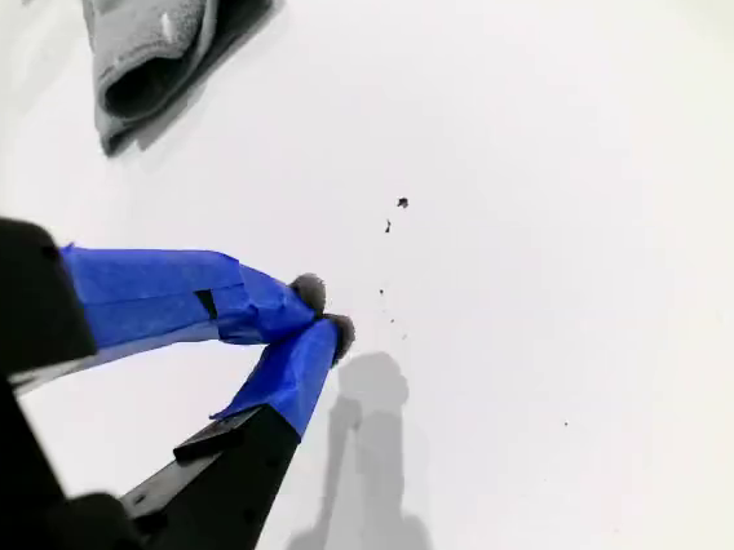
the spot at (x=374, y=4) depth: 21 centimeters
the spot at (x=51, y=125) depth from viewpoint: 36 centimeters
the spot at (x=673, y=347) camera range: 12 centimeters
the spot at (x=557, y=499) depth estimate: 13 centimeters
